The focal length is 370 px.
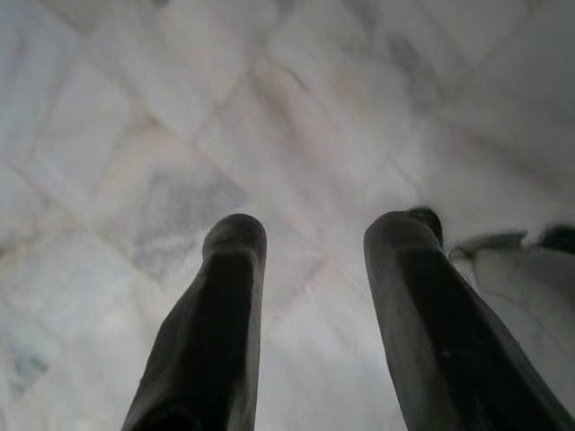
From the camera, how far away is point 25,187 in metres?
0.68

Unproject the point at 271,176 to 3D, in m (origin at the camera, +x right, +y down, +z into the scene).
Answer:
(-0.031, -0.063, 0.617)

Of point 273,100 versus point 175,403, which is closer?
point 175,403

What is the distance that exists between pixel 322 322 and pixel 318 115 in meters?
0.35

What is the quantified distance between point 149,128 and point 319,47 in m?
0.32

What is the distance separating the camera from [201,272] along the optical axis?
0.08m

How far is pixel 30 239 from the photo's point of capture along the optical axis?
2.263 feet

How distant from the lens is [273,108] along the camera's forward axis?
1.993 ft

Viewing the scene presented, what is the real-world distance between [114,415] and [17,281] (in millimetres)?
320

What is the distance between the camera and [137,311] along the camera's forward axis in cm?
67.4

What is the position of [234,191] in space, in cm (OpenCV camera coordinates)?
(-9.5, -3.8, 62.8)

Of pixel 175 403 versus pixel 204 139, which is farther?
pixel 204 139

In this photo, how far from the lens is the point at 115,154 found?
649 mm

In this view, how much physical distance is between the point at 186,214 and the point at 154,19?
0.34 m

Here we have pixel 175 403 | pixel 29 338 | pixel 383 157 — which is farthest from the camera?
pixel 29 338

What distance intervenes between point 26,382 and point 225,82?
0.70m

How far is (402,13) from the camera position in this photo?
58.3cm

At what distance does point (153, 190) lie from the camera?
64.7cm

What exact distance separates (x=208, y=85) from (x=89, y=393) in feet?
2.06

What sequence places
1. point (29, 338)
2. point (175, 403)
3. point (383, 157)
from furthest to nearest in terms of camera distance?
point (29, 338) > point (383, 157) > point (175, 403)

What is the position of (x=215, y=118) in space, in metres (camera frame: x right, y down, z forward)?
(-0.128, -0.163, 0.621)

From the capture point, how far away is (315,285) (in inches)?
24.51

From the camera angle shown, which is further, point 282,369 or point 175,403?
point 282,369
